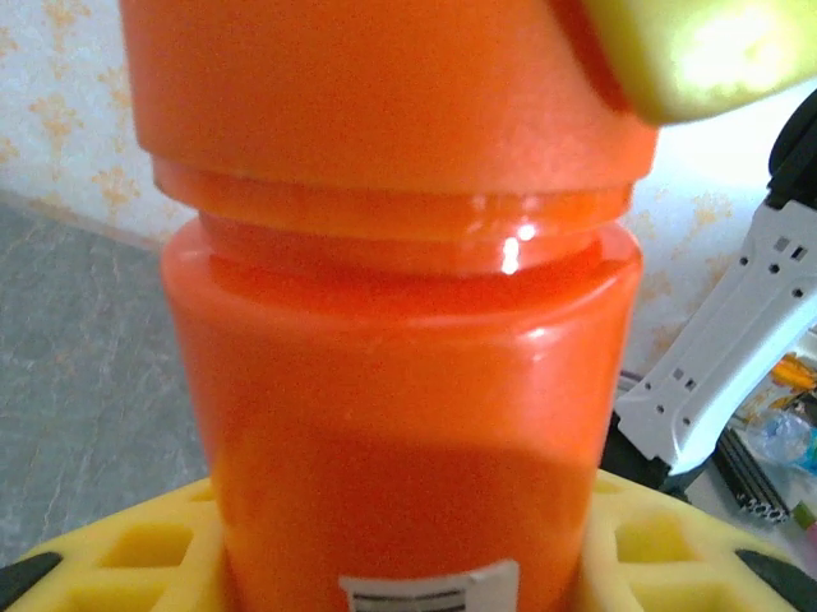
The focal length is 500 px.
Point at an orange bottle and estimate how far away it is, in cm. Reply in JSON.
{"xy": [401, 277], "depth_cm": 4.7}
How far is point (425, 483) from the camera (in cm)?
5.0
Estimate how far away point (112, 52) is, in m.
0.547
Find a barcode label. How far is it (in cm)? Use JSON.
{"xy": [489, 589], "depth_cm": 5.7}
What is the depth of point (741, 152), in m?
0.597
